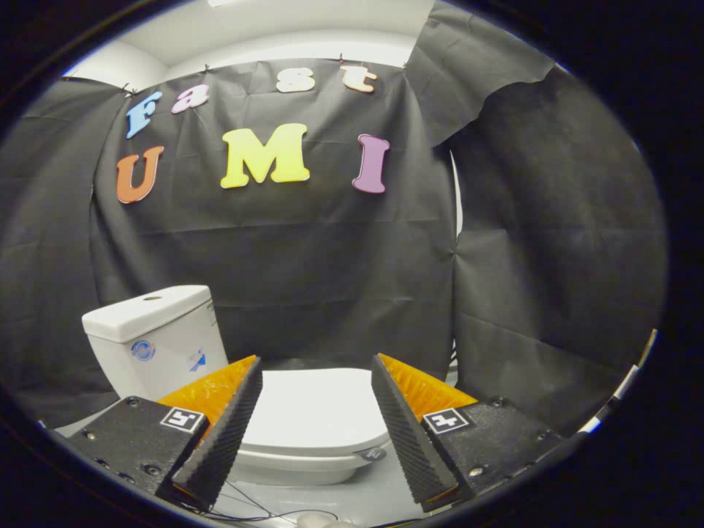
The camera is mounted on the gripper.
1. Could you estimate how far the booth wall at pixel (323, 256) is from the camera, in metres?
The camera is 1.058 metres from the booth wall at pixel (323, 256).
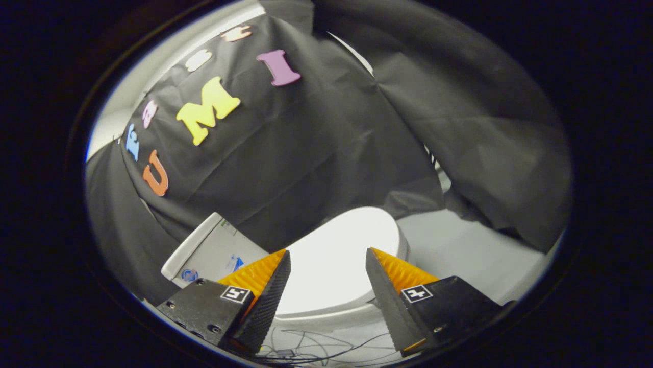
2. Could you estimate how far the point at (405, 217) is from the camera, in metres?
The camera is 0.944 metres from the point at (405, 217).
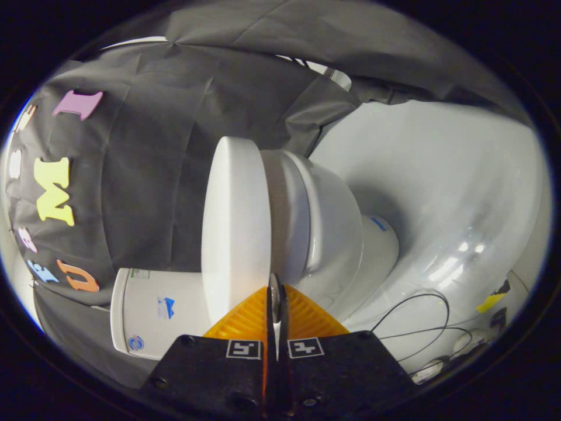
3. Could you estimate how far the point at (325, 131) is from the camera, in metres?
The camera is 0.836 metres from the point at (325, 131).
